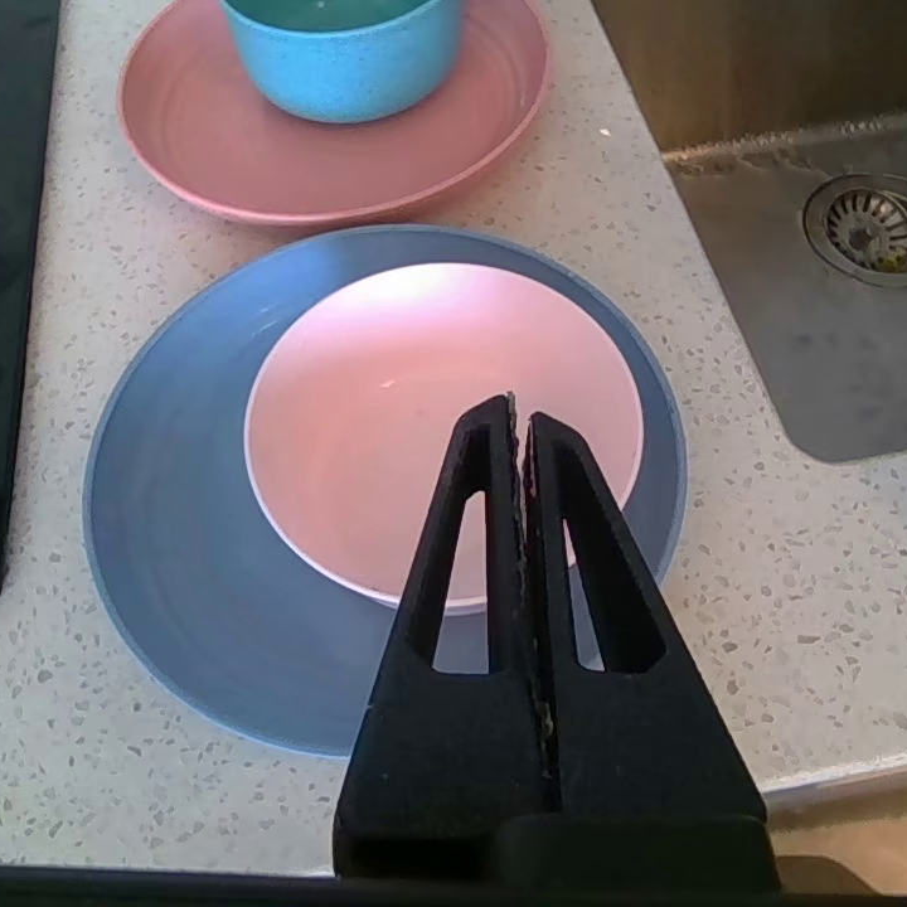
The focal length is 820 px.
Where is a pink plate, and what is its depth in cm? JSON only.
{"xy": [437, 335], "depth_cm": 28.2}
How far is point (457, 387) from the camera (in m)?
0.29
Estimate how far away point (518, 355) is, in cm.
27.3
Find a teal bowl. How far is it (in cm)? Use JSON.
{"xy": [348, 58], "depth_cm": 33.4}
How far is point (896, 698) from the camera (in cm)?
24.9
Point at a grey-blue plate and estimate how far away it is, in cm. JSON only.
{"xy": [258, 640], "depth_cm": 25.7}
